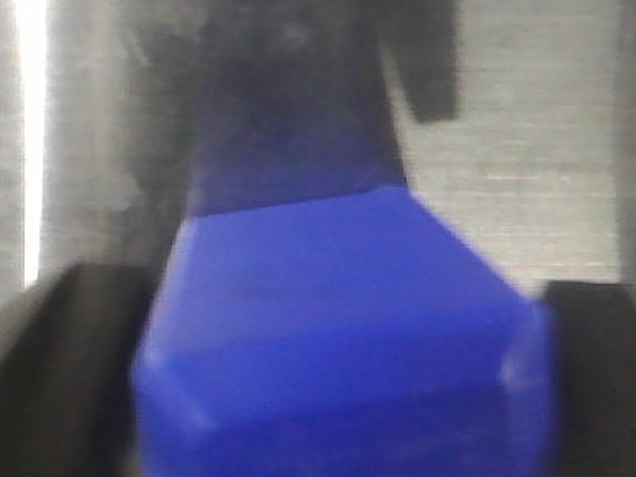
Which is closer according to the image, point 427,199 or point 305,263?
point 305,263

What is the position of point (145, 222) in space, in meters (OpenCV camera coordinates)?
(-0.030, -0.003, 0.139)

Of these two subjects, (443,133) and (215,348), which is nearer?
(215,348)

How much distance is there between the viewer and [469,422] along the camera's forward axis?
0.079 metres

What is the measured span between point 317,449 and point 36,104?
8.5 centimetres

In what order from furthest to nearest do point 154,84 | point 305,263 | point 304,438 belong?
1. point 154,84
2. point 305,263
3. point 304,438

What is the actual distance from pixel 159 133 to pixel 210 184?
0.040 ft

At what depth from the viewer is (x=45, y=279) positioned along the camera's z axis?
4.13 inches

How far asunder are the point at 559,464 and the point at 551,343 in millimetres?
13

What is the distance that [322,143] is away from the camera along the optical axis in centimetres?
14.0

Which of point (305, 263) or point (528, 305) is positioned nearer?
point (528, 305)

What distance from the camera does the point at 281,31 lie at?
0.439ft

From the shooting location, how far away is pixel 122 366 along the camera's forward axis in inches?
3.71

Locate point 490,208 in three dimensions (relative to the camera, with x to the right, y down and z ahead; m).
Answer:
(0.031, -0.005, 0.147)

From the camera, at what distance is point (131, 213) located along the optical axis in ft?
0.459

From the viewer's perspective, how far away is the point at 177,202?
0.139m

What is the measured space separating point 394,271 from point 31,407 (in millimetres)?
42

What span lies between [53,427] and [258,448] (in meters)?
0.021

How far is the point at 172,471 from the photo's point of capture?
3.20 inches

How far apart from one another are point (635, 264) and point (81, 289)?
0.101 metres

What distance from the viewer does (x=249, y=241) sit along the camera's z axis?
11.8 centimetres

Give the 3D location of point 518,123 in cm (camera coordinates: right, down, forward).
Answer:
(3.6, -2.1, 14.5)

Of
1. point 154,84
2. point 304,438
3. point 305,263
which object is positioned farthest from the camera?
point 154,84
